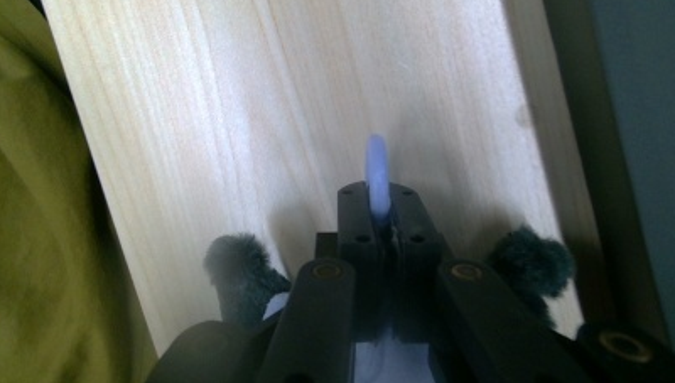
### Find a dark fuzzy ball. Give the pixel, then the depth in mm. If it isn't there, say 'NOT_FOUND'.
(238,262), 124 millimeters

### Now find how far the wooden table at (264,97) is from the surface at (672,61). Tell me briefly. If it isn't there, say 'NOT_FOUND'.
The distance from the surface at (672,61) to the wooden table at (264,97) is 111 millimeters.

